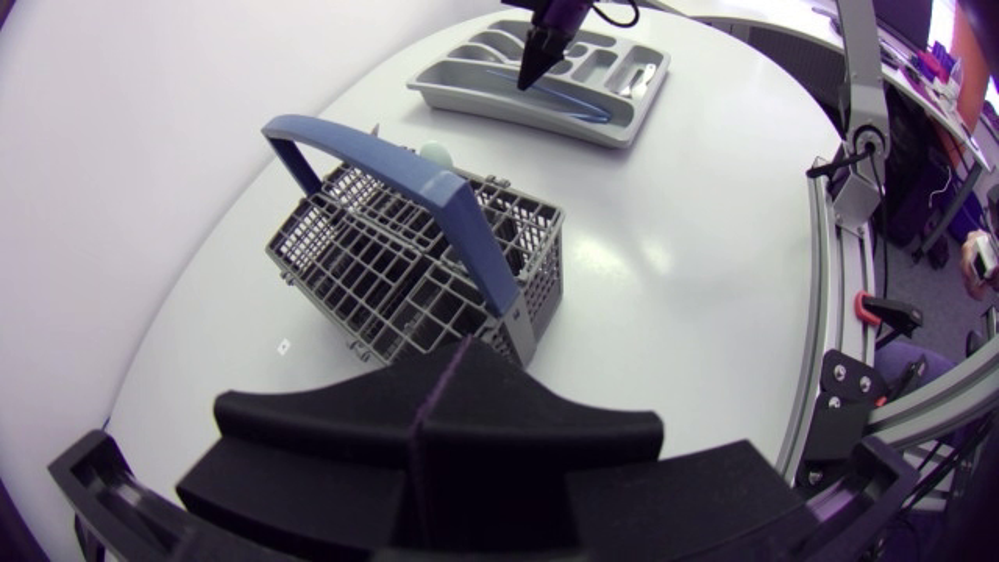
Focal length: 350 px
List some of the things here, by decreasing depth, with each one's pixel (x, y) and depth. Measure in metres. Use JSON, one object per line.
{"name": "gray cutlery tray", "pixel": [604, 88], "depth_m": 0.442}
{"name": "gray dishwasher cutlery basket", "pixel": [405, 252], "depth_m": 0.236}

